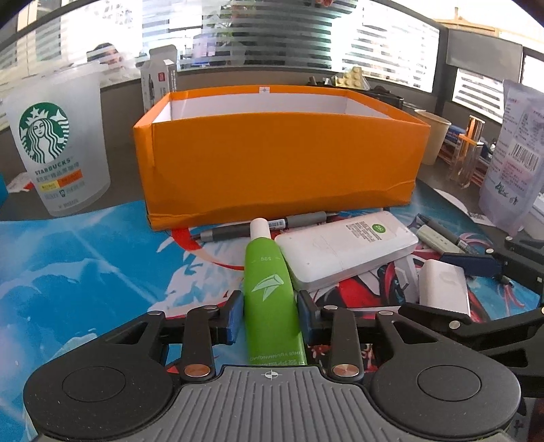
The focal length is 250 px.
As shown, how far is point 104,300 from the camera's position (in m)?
0.162

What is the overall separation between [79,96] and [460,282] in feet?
1.338

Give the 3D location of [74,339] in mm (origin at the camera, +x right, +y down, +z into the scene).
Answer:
(-144, 76, 131)

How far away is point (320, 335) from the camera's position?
0.310 feet

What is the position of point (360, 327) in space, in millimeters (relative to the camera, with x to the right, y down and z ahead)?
(34, 36, 89)

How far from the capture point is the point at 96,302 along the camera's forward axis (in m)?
0.159

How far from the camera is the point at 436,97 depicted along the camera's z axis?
1.704 feet

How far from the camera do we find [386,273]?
7.76 inches

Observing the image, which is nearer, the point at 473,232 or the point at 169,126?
the point at 169,126

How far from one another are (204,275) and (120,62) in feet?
1.488

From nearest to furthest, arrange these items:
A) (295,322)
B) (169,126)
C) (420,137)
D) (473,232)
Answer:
(295,322) → (169,126) → (420,137) → (473,232)

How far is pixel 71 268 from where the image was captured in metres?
0.181

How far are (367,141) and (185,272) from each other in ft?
0.637

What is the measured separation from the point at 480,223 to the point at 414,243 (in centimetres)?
17.0

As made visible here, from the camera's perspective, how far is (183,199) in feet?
0.685

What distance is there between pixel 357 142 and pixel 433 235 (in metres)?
0.123

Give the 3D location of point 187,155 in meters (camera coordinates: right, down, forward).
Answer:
(-0.067, -0.062, 0.185)

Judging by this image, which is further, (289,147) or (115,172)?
(115,172)

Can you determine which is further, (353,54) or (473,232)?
(353,54)

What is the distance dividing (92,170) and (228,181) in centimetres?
19.9

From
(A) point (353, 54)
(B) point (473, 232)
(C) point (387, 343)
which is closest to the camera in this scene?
(C) point (387, 343)

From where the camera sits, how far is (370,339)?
0.089 meters

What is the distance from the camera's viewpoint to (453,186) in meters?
0.346
